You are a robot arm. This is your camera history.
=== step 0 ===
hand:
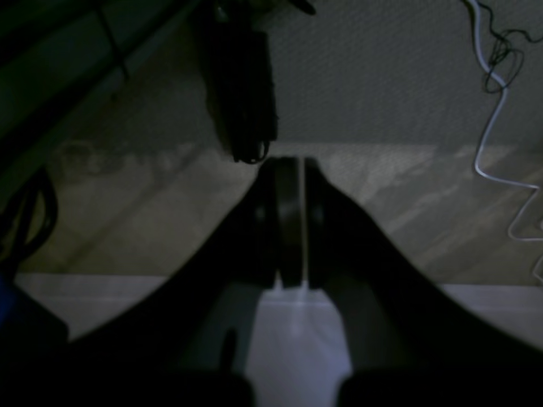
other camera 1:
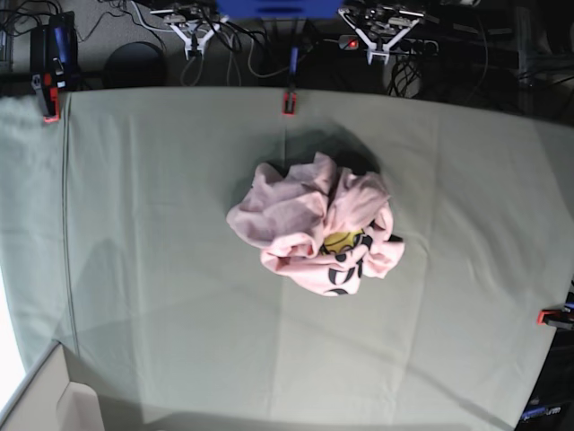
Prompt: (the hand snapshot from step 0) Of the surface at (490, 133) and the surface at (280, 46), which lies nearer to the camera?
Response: The surface at (280, 46).

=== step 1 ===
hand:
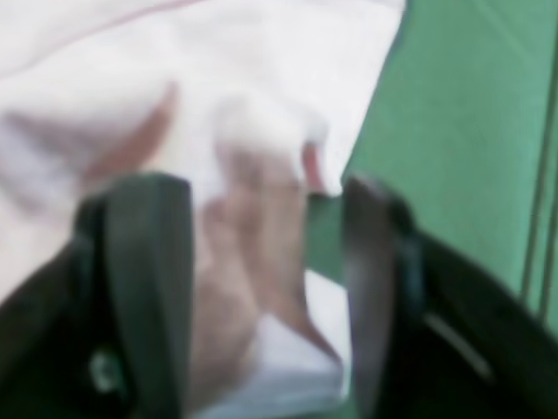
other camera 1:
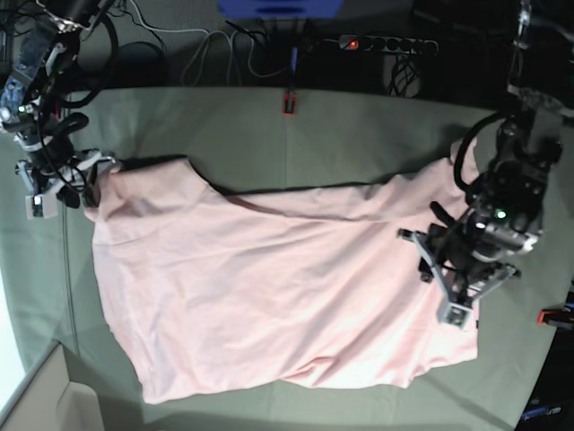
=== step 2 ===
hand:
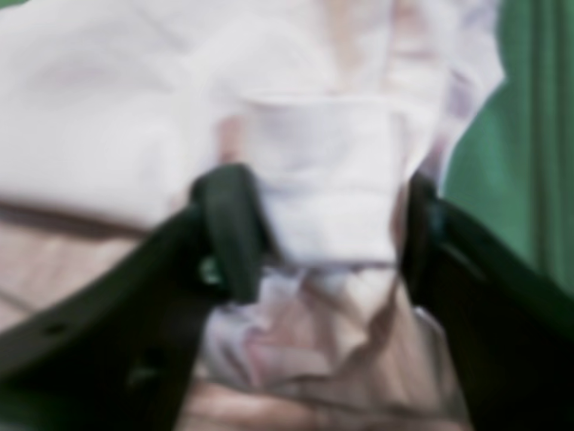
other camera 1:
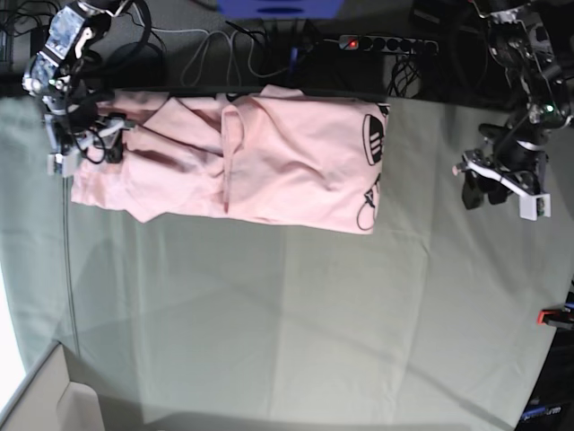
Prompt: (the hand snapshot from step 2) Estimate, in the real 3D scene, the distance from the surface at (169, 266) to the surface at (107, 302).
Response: 0.015 metres.

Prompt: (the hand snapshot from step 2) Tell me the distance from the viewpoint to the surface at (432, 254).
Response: 0.079 metres.

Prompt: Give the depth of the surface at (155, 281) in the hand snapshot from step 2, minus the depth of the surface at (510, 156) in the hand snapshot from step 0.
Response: -0.658 metres.

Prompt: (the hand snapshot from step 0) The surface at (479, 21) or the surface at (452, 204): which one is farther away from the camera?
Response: The surface at (452, 204).

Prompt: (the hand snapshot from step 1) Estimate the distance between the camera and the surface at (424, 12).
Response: 0.209 metres.

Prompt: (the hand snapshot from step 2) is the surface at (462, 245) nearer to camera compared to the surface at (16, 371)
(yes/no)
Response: No.

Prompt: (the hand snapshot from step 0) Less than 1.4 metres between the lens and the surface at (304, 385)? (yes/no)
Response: Yes.

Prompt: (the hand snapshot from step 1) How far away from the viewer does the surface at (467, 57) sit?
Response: 0.205 metres.

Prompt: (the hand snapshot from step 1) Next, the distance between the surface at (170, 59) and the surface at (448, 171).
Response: 0.096 metres.

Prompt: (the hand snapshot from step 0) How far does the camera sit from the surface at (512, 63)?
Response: 0.579 metres.

